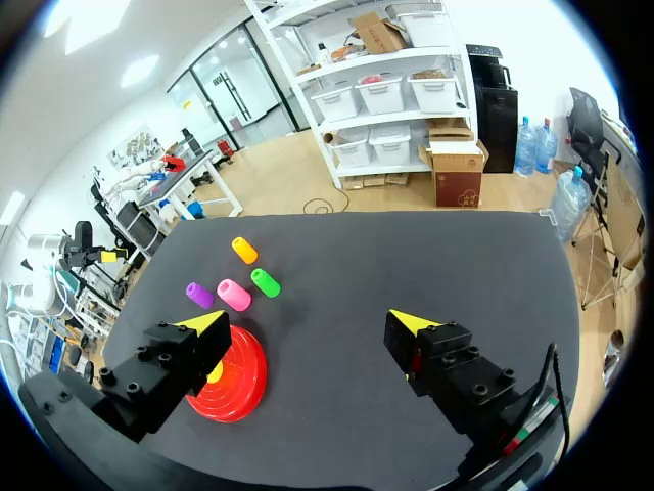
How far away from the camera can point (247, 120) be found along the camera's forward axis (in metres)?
4.005

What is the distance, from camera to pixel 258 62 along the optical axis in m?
3.208

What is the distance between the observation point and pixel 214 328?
88 mm

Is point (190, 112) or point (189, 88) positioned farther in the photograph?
point (190, 112)

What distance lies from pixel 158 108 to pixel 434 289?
5447mm

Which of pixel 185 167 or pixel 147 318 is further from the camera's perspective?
pixel 185 167

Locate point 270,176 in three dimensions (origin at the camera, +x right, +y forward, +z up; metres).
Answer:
(-0.573, 2.651, 0.802)

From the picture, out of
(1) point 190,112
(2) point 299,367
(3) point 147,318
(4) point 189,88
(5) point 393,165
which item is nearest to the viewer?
(2) point 299,367

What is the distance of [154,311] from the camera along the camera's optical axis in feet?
1.509

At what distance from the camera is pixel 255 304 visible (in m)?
0.361

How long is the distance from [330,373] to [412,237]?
240 mm

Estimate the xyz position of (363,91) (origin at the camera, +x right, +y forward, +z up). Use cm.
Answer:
(31.6, 115.3, 96.8)

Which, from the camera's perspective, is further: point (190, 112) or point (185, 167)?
point (190, 112)

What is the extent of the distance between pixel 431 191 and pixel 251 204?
1823 millimetres

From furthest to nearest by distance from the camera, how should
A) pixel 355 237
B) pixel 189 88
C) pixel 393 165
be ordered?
1. pixel 189 88
2. pixel 393 165
3. pixel 355 237

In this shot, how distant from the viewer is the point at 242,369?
0.839ft

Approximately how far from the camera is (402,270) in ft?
0.983

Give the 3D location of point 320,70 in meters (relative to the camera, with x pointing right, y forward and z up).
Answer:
(0.034, 1.072, 1.081)

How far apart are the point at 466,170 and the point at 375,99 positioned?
0.740 metres

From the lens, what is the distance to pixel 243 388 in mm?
235

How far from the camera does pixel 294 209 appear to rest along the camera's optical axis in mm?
1938

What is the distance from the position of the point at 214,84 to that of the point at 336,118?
3889mm

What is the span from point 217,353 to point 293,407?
212 mm
